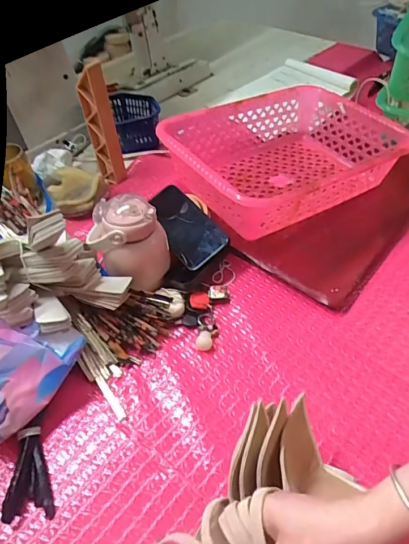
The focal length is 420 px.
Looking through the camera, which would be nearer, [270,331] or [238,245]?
[270,331]

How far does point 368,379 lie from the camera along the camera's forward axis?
0.511 m

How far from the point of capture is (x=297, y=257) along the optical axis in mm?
627

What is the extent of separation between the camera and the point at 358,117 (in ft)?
2.451

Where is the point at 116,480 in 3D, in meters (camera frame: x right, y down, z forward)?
(-0.093, 0.221, 0.443)

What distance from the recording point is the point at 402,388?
50.2cm

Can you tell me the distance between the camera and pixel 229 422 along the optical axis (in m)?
0.485

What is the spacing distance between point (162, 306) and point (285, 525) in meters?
0.322

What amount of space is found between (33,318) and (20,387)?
82 millimetres

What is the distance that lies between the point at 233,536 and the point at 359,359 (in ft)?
0.935

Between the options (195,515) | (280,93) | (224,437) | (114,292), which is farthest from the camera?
(280,93)

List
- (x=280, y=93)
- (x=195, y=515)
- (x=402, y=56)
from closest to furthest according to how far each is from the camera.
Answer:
(x=195, y=515) → (x=402, y=56) → (x=280, y=93)

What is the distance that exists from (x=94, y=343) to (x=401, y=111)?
0.680m

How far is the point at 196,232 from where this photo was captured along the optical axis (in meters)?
0.651

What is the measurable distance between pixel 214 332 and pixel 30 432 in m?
0.248

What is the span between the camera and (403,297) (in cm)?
60.3

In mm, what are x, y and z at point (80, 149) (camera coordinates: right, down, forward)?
(-247, -244, 833)

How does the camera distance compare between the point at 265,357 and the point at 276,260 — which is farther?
the point at 276,260

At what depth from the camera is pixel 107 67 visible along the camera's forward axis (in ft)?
3.690

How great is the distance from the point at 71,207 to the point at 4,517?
1.425ft

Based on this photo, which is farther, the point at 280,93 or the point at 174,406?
the point at 280,93

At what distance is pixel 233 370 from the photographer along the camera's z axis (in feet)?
1.739

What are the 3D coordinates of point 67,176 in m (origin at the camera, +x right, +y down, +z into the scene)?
(-0.231, -0.162, 0.706)
